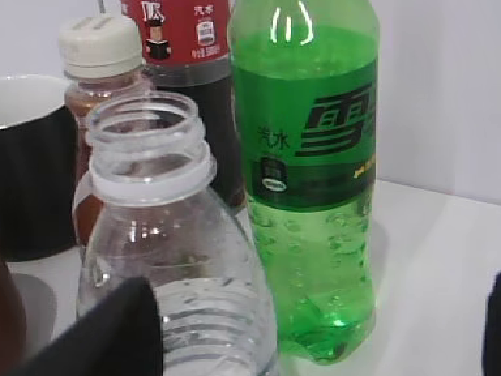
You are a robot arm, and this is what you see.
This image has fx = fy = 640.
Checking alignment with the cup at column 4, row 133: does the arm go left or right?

left

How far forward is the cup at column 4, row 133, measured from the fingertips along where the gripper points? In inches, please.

9.6

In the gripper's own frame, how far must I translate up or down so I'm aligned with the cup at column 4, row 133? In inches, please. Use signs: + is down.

1.8

